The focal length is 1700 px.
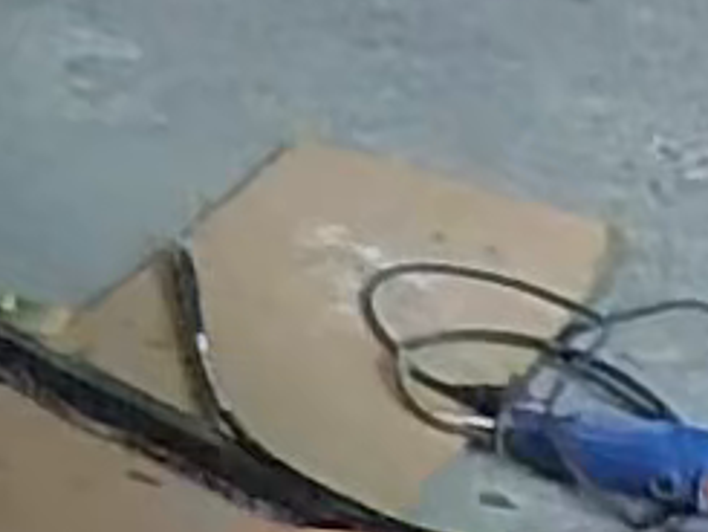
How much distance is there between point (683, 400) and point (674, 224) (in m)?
0.235

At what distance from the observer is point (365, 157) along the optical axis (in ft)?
4.911

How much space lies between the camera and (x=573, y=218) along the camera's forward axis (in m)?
1.409

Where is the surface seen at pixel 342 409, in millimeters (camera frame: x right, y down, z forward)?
(-8, 98, 1162)

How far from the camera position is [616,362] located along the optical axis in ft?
4.050

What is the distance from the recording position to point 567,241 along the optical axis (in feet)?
4.502

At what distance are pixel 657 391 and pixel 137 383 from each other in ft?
1.215

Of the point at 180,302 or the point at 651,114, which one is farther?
the point at 651,114

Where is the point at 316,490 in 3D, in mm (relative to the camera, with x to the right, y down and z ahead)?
(-24, 146, 1102)

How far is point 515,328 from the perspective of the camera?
49.94 inches

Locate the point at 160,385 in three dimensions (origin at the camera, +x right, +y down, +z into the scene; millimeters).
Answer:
(-135, 84, 1185)

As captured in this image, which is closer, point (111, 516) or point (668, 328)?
point (111, 516)

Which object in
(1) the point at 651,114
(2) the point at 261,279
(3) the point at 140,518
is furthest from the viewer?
(1) the point at 651,114

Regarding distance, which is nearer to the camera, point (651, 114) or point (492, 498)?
point (492, 498)

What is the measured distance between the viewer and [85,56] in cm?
163.4

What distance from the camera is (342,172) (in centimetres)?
146.2

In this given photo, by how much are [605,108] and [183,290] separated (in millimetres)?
504

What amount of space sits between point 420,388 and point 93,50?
612mm

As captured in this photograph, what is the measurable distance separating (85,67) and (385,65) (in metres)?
0.292

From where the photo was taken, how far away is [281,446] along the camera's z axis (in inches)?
44.18

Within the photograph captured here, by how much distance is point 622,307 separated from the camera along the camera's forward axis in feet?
4.227

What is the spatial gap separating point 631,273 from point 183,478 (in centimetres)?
42.5

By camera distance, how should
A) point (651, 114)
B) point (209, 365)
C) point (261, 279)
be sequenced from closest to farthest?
1. point (209, 365)
2. point (261, 279)
3. point (651, 114)
